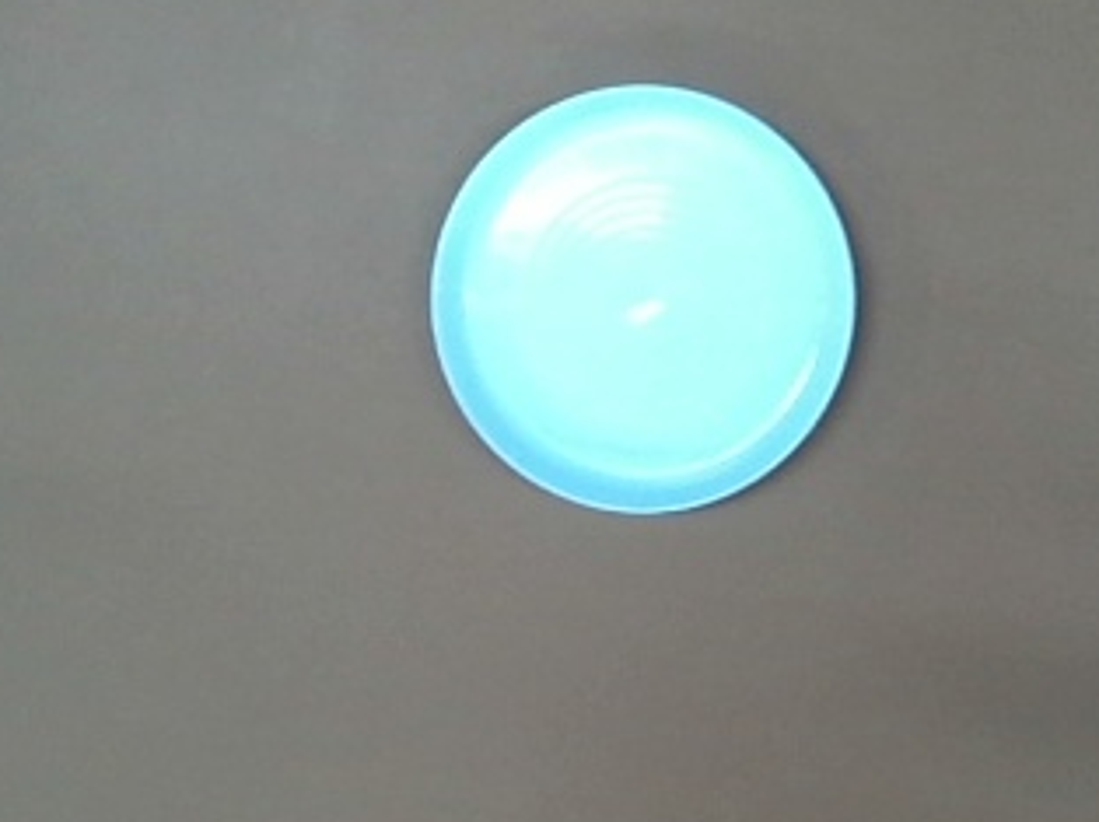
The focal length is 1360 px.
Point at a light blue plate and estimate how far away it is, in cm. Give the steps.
Position in the image: (645, 299)
Edges: (494, 149), (793, 448)
Apparent size = √((793 − 494)² + (448 − 149)²) = 423 px
Real size ≈ 18.4 cm
Depth = focal length × real size / apparent size = 1360 × 18.4 / 423 = 59.2 cm
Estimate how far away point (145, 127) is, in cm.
61.9
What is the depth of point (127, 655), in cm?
65.2
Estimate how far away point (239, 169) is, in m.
0.618
